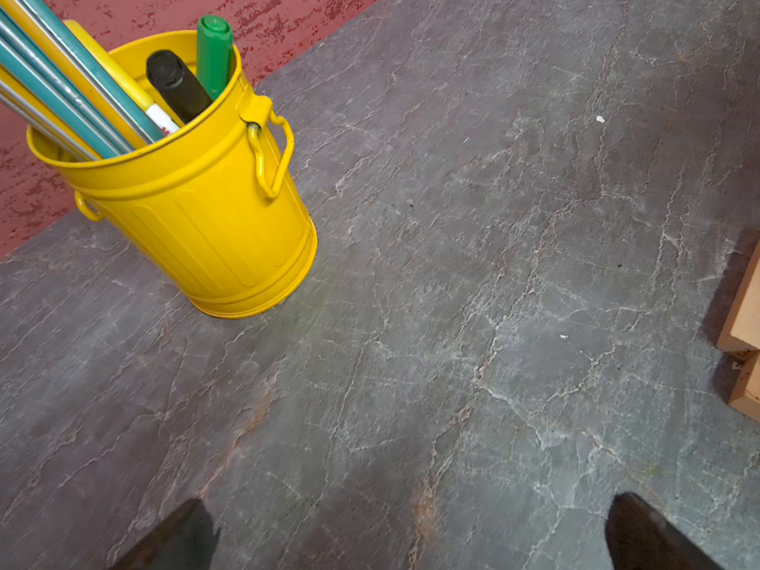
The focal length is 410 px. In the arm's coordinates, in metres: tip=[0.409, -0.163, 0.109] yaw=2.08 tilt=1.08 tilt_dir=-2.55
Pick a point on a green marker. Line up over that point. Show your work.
Green marker: pixel (216, 36)
Where the gripper would land: (445, 546)
Error right in the picture ≈ -0.080 m
Error up in the picture ≈ 0.170 m
Picture right, in the arm's axes = (cos(yaw), sin(yaw)) = (cos(2.08), sin(2.08)) = (-0.487, 0.873)
Picture up, in the arm's axes = (-sin(yaw), cos(yaw)) = (-0.873, -0.487)
Move = error right · picture right + error up · picture up = -0.080 · (-0.487, 0.873) + 0.170 · (-0.873, -0.487) = (-0.109, -0.153) m
Goal = tip + move = (0.409, -0.163) + (-0.109, -0.153) = (0.300, -0.316) m
Distance to move = √((-0.109)² + (-0.153)²) = 0.188 m
Already lined up (within 0.02 m)? 0.188 ≥ 0.02, so no
